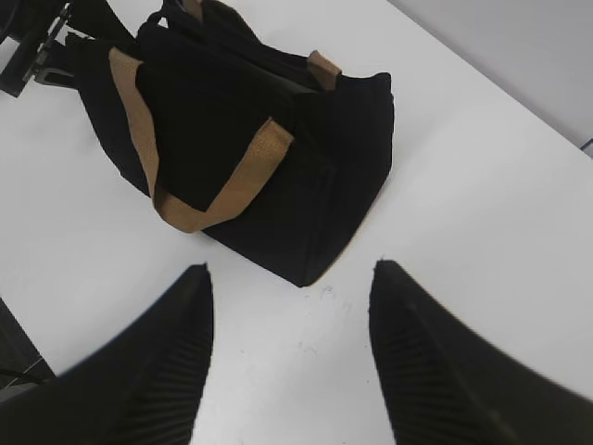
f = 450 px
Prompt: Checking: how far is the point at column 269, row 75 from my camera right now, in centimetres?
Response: 32.4 centimetres

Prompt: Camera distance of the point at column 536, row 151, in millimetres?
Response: 507 millimetres

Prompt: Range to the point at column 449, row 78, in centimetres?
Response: 54.4 centimetres

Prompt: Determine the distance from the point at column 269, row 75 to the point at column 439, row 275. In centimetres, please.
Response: 26.6 centimetres

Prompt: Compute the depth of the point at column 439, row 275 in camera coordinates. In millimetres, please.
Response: 458 millimetres

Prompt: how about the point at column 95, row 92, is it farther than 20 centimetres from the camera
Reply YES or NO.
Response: YES

